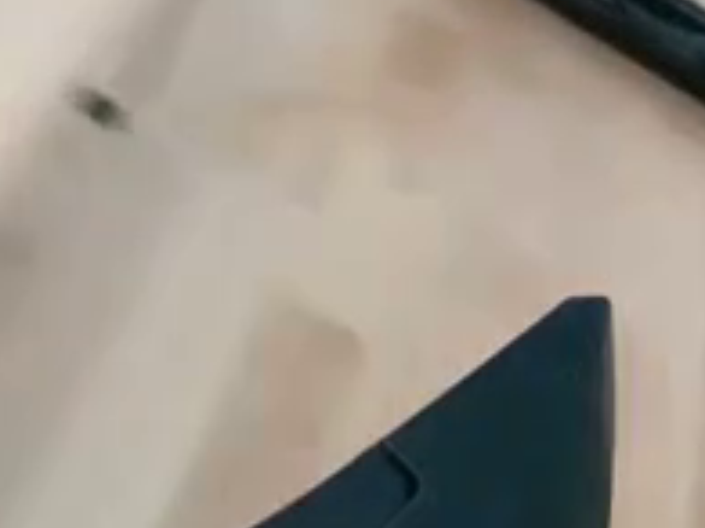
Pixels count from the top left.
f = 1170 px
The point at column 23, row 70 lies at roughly 0.37 meters from the camera.
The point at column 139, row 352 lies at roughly 0.51 meters from the camera.
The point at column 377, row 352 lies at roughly 0.56 meters from the camera.
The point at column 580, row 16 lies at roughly 0.74 meters from the camera.
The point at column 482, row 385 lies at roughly 0.09 meters from the camera.
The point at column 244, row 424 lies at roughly 0.51 meters from the camera.
